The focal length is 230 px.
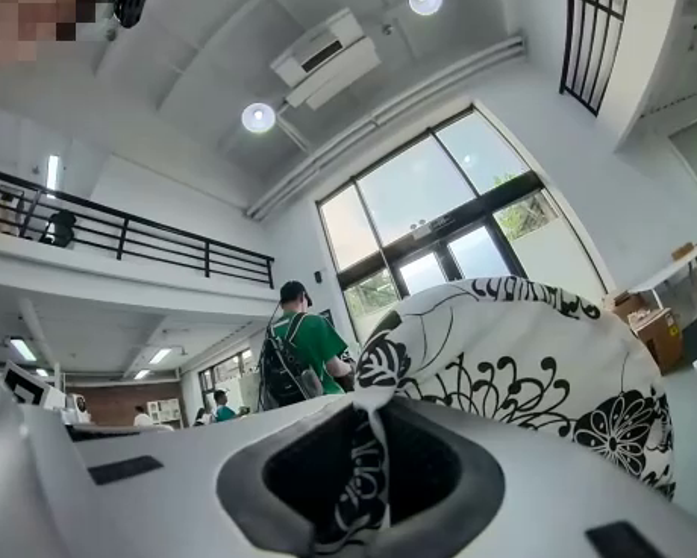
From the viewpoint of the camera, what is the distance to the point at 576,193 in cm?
192.0

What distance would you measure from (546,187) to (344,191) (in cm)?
338.5

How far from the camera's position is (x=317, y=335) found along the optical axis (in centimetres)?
124.2

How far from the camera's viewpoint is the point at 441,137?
11.068ft

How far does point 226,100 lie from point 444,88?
384.7 cm

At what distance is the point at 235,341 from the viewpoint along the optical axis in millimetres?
4581

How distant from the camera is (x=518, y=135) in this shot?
2.392 metres

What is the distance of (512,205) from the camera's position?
2.605 m

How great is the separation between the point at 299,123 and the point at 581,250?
5.249 m

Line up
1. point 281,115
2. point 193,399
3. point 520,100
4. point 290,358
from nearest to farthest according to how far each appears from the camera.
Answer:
1. point 290,358
2. point 520,100
3. point 281,115
4. point 193,399

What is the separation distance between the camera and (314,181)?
4.262m

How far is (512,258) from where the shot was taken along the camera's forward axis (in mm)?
2479

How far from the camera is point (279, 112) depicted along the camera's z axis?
327.2 cm

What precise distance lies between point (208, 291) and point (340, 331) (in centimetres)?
198.5

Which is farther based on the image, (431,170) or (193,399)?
(193,399)

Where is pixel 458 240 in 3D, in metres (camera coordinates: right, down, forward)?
(1.532, -0.550, 2.955)

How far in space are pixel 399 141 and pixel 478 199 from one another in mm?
1800

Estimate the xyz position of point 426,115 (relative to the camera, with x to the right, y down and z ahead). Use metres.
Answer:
(1.255, -2.754, 3.224)

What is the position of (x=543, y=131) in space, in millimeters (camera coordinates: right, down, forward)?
(2643, -2090, 2187)

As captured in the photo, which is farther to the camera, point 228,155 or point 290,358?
point 228,155

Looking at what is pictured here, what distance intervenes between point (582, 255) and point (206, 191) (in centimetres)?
614.2

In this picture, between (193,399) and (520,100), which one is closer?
(520,100)

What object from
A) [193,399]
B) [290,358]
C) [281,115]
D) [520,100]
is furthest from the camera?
[193,399]
